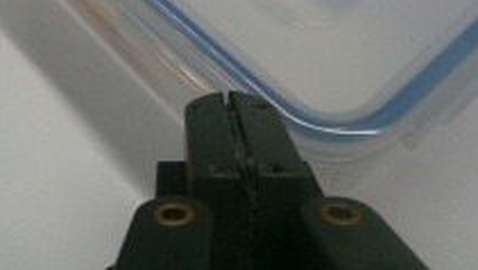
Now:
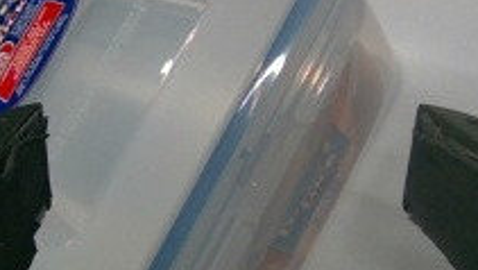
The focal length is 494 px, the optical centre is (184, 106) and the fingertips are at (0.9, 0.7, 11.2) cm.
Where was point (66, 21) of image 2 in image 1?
out of view
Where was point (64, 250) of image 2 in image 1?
[290, 30]
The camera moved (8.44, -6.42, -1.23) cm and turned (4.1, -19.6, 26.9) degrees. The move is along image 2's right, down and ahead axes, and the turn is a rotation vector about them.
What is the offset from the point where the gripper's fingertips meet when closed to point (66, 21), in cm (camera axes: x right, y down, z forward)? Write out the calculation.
Match in image 1: out of view, so can't triangulate
Estimated depth ≈ 15.3 cm
Right of the camera = (x - centre x) * depth / focal length = (66 - 184) * 15.3 / 494 = -3.7 cm
Down from the camera = (y - centre y) * depth / focal length = (21 - 106) * 15.3 / 494 = -2.6 cm
Offset = (right, down, depth) - fingertips = (-3.7, -2.6, 15.3) - (0.9, 0.7, 11.2) = (-4.6, -3.3, 4.1) cm
Between the fingers? no
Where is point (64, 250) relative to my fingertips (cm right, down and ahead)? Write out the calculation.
Match in image 1: (290, 30)
Lens distortion: small
Without the rotation = (290, 30) rotated by (-4.1, 19.6, -26.9) degrees = (433, -29)
Disparity in x = 433 - 64 = 369 px
Pixels from centre = 433 - 184 = 249 px
Depth = (focal length * move right - pixels from centre * move ahead) / disparity = (494 * 8.44 - 249 * (-1.23)) / 369 = (4169.36 - (-306.27)) / 369 = 4475.63 / 369 = 12.1 cm
Right of the camera = (x - centre x) * depth / focal length = (64 - 184) * 12.1 / 494 = -2.9 cm
Down from the camera = (y - centre y) * depth / focal length = (250 - 106) * 12.1 / 494 = 3.5 cm
Offset = (right, down, depth) - fingertips = (-2.9, 3.5, 12.1) - (0.9, 0.7, 11.2) = (-3.8, 2.8, 0.9) cm
Between the fingers? no
